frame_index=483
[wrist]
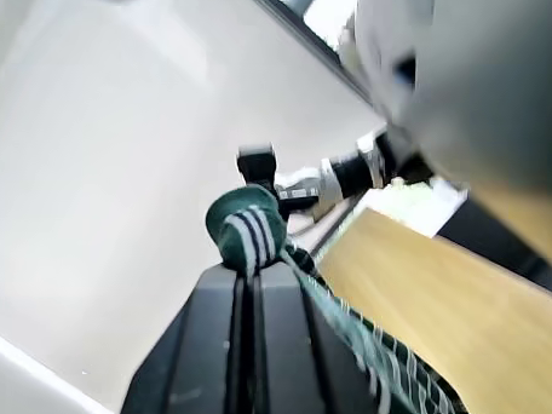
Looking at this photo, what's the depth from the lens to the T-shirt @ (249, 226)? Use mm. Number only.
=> 92
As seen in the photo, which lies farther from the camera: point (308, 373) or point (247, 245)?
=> point (247, 245)
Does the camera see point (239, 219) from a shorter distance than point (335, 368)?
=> nope
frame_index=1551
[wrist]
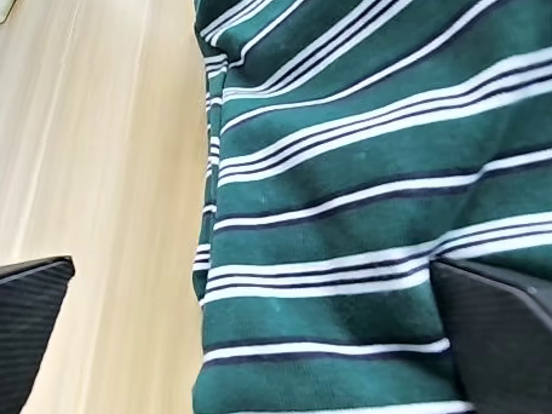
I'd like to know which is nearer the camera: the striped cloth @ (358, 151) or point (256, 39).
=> striped cloth @ (358, 151)
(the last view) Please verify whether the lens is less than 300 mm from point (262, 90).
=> yep
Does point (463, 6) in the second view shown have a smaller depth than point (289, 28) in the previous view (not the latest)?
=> yep
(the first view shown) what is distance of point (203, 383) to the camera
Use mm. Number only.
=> 59
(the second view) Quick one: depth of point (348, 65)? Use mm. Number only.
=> 120
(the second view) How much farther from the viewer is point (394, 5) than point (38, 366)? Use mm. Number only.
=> 33
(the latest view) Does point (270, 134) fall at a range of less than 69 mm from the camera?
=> nope
